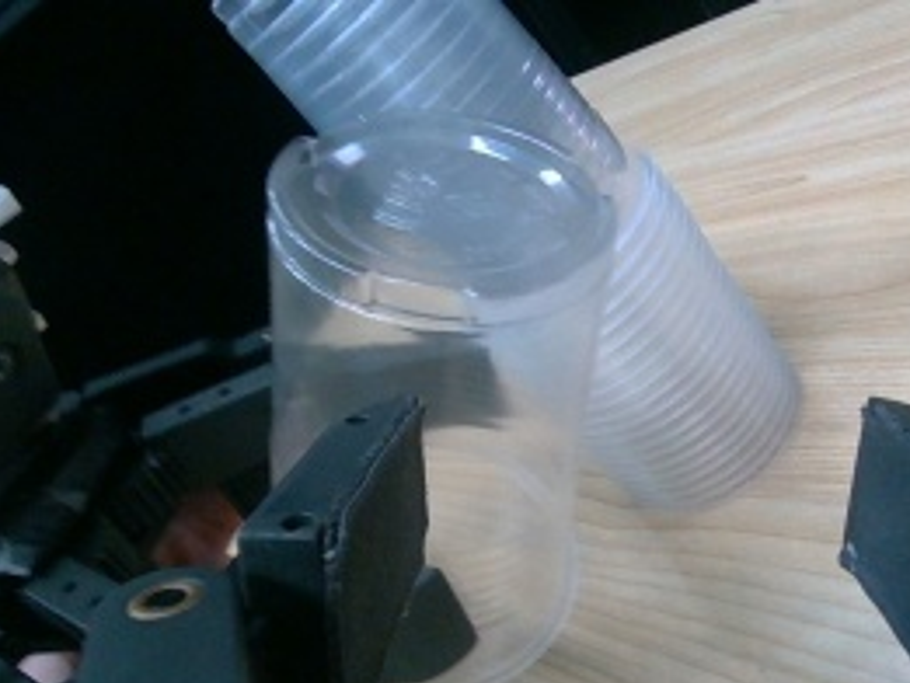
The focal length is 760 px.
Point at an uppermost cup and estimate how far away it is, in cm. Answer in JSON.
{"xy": [360, 60], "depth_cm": 15.9}
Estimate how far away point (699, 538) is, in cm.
23.4
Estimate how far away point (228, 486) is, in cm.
19.0
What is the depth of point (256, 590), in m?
0.067
